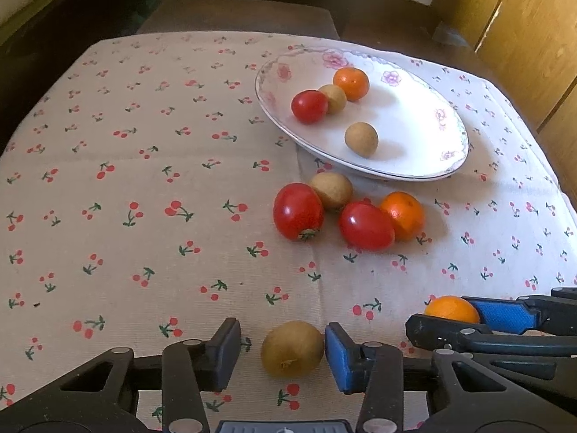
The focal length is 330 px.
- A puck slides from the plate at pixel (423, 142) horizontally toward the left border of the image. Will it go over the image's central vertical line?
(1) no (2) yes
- 2
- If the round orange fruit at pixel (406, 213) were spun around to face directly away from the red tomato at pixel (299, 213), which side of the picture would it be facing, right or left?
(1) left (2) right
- 2
